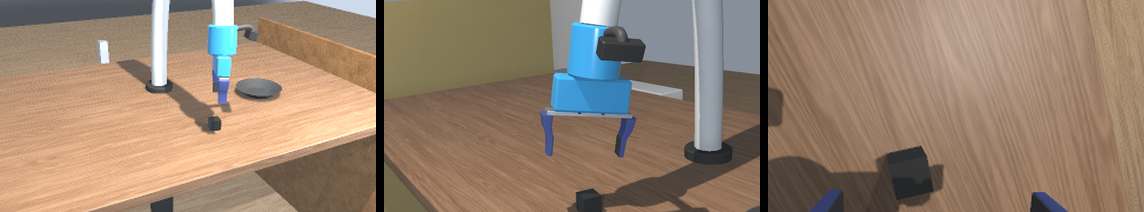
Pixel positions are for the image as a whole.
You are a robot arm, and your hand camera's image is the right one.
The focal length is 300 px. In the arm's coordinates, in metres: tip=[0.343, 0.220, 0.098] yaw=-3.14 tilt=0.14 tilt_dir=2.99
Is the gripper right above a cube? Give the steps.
Cube: pixel (910, 173)
Spot straight below the gripper: (919, 167)
Gap right in the image: about -0.007 m
Gap up in the image: about -0.003 m
Image right, in the arm's axes = (cos(yaw), sin(yaw)) = (cos(-3.14), sin(-3.14)) = (-1.000, -0.002)
Image up, in the arm's axes = (-sin(yaw), cos(yaw)) = (0.002, -1.000)
Move = gap right * image right + gap up * image up = -0.007 * (-1.000, -0.002) + (-0.003) * (0.002, -1.000) = (0.007, 0.003) m
Goal = tip + move = (0.343, 0.220) + (0.007, 0.003) = (0.350, 0.223) m
Length of the move = sqrt(0.007^2 + 0.003^2) = 0.008 m
Lined up (within 0.02 m)? 0.008 < 0.02, so yes
